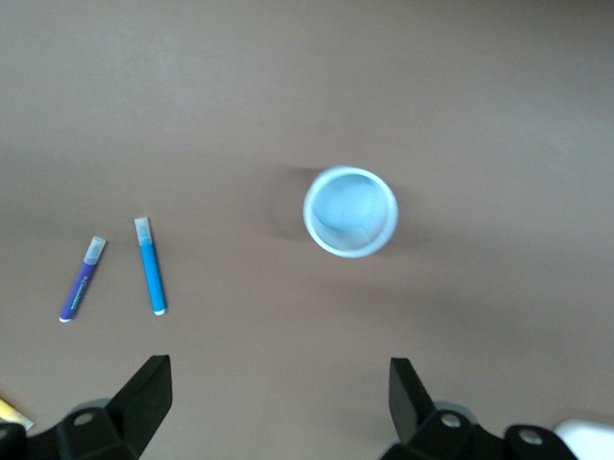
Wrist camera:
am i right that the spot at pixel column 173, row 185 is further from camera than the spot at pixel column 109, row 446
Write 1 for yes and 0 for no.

1

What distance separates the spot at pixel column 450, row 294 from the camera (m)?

around 0.490 meters

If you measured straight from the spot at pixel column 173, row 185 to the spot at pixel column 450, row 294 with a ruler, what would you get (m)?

around 0.385 meters

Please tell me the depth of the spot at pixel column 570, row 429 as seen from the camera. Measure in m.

around 0.521 meters

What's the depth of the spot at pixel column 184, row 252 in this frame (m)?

around 0.484 meters

